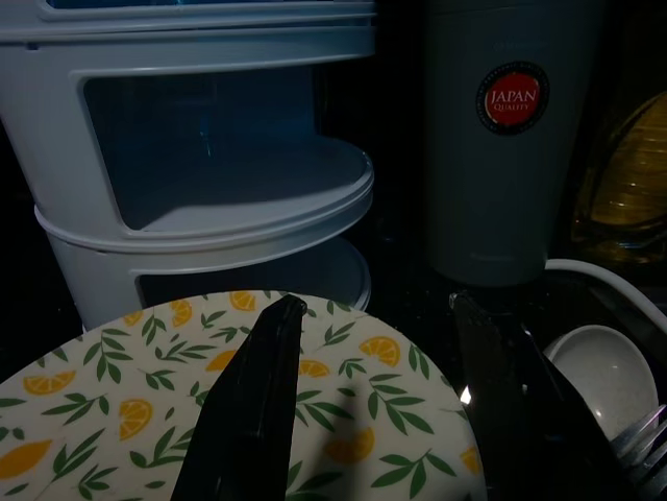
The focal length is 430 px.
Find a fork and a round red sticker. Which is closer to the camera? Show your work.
Fork: at (633, 444), depth ≈ 20.8 cm
Round red sticker: at (513, 94), depth ≈ 27.6 cm
Comparison: 20.8 < 27.6
Answer: fork
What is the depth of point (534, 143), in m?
0.29
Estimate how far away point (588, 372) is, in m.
0.23
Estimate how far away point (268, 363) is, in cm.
7.8
